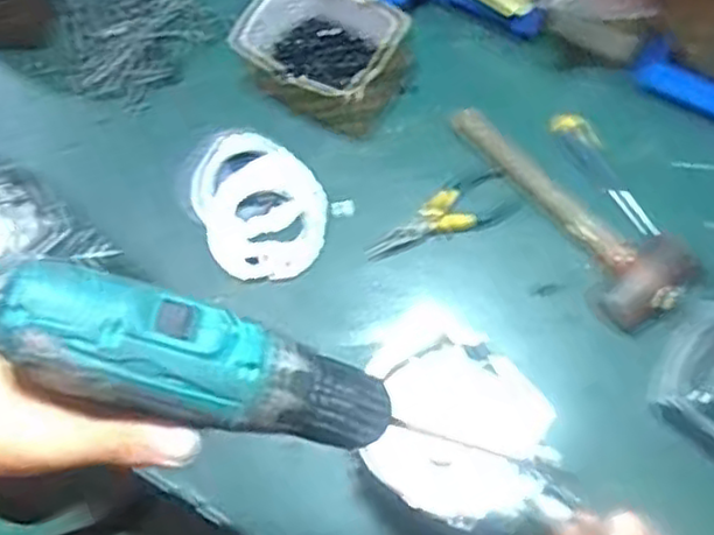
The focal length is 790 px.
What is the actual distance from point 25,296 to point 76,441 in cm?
7.4

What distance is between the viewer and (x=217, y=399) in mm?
365

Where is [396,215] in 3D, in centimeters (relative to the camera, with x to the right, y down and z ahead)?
(4.2, -5.5, 81.0)

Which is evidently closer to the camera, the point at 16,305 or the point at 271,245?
the point at 16,305

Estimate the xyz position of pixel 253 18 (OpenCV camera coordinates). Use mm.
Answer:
(-103, -257, 808)

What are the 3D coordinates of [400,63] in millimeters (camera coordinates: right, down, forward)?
(48, -214, 813)

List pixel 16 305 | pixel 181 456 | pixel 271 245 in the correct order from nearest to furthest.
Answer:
pixel 16 305, pixel 181 456, pixel 271 245

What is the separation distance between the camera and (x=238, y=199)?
818 mm

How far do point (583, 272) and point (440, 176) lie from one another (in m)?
0.18

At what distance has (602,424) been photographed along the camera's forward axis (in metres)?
0.75

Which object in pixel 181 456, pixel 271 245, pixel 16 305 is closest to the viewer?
pixel 16 305

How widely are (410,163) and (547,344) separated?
23.7cm

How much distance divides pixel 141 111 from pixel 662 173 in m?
0.57

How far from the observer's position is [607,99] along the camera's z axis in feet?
2.74

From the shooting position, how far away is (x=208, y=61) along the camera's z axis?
2.984 ft

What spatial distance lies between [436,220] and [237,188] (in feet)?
0.68

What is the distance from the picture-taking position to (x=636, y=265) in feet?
2.39

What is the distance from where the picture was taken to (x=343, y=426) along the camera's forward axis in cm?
38.7

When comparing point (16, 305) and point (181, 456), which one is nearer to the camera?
point (16, 305)

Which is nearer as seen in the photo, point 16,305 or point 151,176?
point 16,305

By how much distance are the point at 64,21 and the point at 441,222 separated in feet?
1.62

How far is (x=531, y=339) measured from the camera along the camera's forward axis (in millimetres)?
769

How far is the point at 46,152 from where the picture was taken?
905 millimetres
